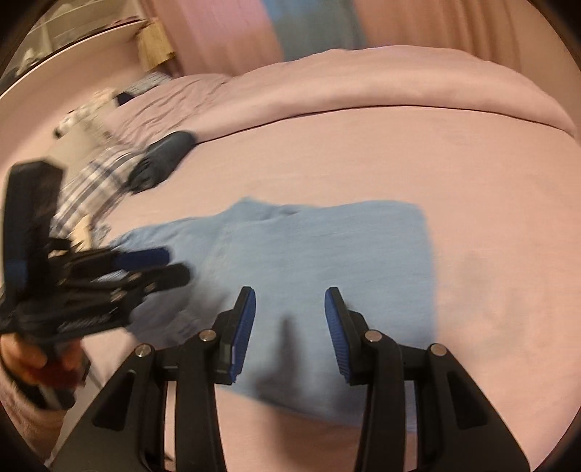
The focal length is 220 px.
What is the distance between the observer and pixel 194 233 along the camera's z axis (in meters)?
0.306

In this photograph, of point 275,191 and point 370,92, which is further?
point 370,92

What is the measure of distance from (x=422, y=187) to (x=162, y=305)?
333 mm

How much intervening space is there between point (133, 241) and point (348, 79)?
588mm

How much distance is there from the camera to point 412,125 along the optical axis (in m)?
0.326

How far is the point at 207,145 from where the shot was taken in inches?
24.13

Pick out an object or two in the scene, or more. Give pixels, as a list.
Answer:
- plaid cloth (90, 181)

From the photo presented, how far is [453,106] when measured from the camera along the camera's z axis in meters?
0.323

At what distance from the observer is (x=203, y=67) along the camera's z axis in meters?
1.125

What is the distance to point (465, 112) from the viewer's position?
1.024 ft

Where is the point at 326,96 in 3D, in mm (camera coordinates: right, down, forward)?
(81, -323, 443)

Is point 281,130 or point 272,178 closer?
point 272,178

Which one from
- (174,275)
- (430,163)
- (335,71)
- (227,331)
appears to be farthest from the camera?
(335,71)

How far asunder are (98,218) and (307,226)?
76.1 cm

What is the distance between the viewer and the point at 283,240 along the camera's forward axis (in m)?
0.239

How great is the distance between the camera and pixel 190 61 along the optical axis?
1089 mm

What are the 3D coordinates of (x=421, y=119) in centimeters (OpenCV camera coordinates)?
(24.8, -22.3, 33.4)

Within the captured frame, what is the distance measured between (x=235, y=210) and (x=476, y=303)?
0.983 feet
